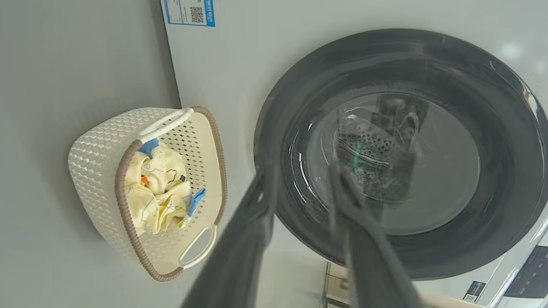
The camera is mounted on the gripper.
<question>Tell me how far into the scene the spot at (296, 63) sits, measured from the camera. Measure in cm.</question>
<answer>42.7 centimeters.</answer>
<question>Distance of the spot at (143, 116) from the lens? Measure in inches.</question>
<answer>18.2 inches.</answer>
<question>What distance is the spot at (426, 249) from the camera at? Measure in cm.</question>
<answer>52.8 centimeters.</answer>
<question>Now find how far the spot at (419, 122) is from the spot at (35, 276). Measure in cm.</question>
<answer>65.0 centimeters.</answer>
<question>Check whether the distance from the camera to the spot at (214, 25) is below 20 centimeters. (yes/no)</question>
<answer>No.</answer>
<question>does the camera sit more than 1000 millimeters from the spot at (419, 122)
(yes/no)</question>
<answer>No.</answer>
